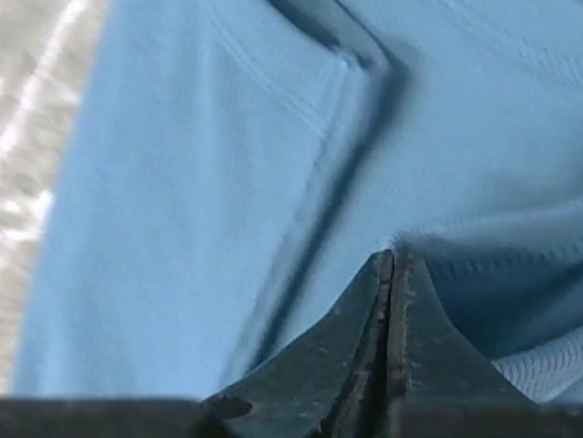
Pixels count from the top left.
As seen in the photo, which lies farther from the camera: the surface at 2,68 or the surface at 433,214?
surface at 2,68
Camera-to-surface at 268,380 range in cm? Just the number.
8.7
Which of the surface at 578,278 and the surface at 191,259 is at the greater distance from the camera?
surface at 191,259
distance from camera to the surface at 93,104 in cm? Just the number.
23.9
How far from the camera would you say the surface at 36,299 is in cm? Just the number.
27.2
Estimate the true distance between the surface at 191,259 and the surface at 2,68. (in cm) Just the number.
9.2
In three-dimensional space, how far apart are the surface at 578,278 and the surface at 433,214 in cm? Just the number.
4.4
